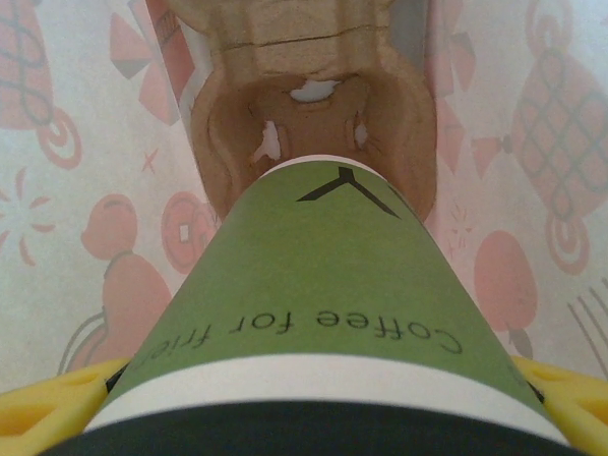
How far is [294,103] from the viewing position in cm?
20.9

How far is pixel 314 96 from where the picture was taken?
0.20 metres

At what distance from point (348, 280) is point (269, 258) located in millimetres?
16

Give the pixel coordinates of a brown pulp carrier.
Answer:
[311,72]

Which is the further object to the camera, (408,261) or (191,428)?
(408,261)

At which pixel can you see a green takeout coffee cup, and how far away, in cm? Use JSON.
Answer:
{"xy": [311, 285], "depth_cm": 6.4}

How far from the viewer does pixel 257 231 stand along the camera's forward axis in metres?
0.08

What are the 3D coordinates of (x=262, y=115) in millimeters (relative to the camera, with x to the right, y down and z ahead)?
(-22, -60, 214)

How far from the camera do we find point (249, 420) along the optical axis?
4.4 cm

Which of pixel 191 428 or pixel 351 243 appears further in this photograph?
pixel 351 243

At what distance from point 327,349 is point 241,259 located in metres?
0.03

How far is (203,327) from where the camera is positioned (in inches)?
2.39

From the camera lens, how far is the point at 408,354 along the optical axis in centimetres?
5.3

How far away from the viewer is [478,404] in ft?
0.16

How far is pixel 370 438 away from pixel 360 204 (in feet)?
0.18

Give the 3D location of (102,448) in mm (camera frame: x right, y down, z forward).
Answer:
(-25, 28, 50)

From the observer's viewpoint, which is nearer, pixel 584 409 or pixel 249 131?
pixel 584 409

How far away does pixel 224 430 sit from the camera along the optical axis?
4.4 cm

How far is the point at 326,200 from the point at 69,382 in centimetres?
6.3
